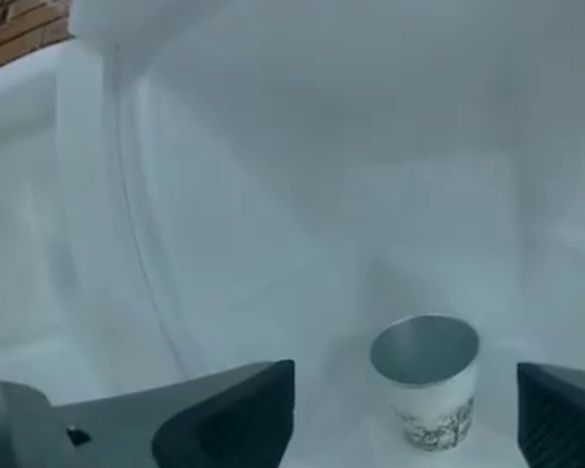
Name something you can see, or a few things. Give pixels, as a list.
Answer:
- small paper cup (426, 383)

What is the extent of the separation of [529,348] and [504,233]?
134 mm

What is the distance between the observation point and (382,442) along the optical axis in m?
0.220

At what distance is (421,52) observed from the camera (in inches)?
7.52

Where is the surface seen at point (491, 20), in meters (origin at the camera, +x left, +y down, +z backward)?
(-0.144, -0.185, -0.143)

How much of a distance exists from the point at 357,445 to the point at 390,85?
359 mm

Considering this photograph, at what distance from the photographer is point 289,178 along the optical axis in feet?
0.988

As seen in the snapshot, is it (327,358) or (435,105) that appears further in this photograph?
(327,358)

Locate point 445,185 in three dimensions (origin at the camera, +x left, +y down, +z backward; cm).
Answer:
(-13.7, -4.7, -21.4)

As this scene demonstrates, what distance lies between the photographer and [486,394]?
0.195 metres

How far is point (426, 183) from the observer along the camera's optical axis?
0.736ft

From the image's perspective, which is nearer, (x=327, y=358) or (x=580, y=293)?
(x=580, y=293)

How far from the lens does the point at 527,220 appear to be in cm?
17.6

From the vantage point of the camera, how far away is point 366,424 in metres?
0.243

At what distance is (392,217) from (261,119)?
17.6 cm

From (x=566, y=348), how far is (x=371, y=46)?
1.200 ft

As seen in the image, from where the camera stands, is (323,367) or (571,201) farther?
(323,367)

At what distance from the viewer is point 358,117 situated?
246 millimetres
